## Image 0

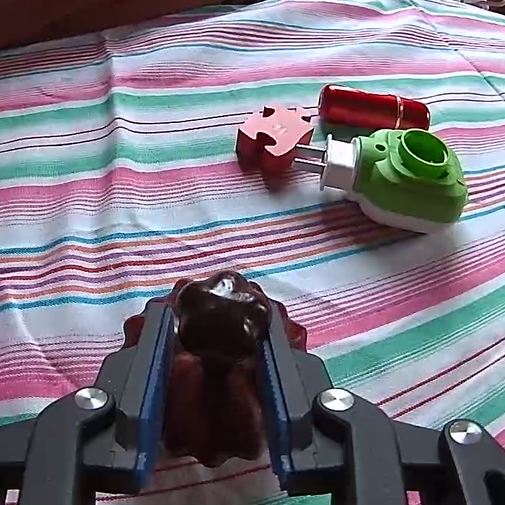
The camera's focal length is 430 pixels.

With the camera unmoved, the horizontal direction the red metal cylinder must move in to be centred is left.
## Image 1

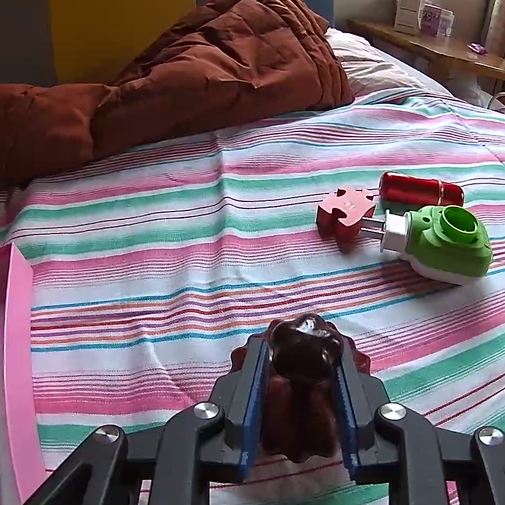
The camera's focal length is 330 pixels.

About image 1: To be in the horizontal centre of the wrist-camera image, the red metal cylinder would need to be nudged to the left.
